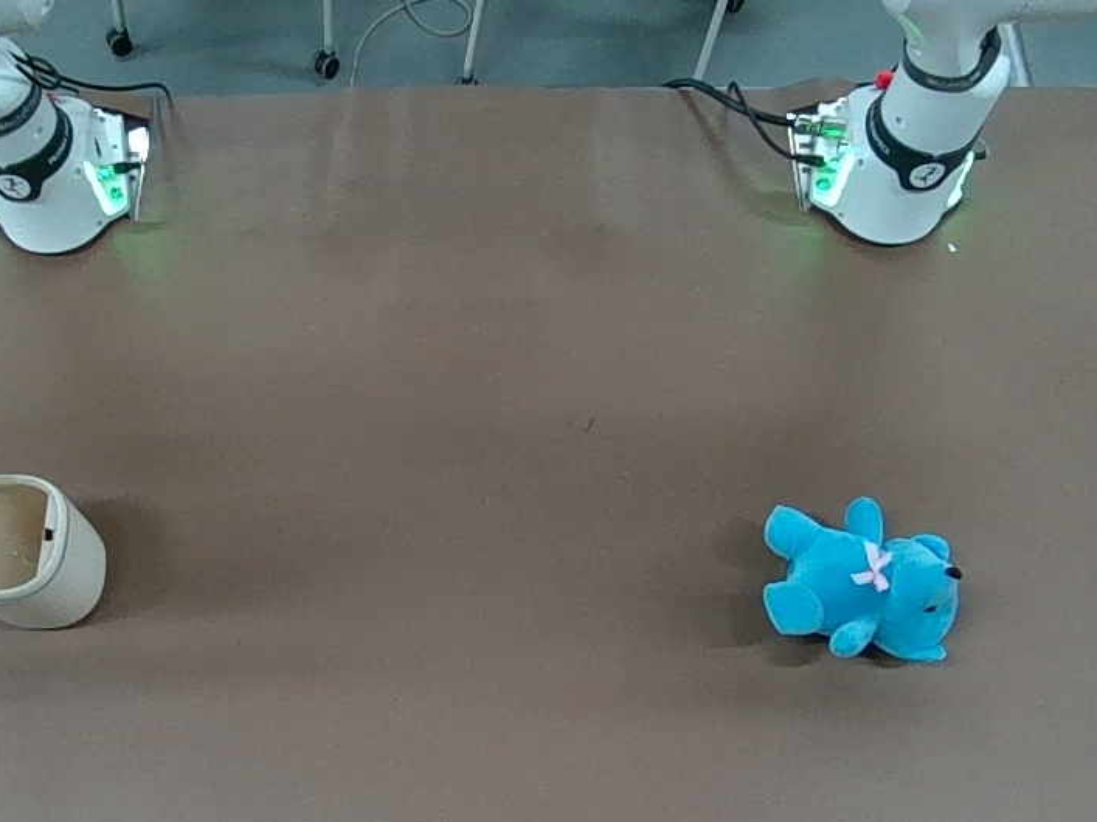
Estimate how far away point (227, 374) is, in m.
1.230
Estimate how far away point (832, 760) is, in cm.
104.8
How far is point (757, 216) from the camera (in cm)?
130.4
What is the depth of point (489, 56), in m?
2.414
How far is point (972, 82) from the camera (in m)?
1.050
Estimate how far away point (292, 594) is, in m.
1.131
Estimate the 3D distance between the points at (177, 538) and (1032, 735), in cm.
94.0
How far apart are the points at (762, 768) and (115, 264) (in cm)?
97.1
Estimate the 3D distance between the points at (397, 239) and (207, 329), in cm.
26.3
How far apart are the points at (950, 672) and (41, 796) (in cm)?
96.0
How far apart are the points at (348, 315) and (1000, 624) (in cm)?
82.2
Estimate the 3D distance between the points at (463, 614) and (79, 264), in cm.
67.3
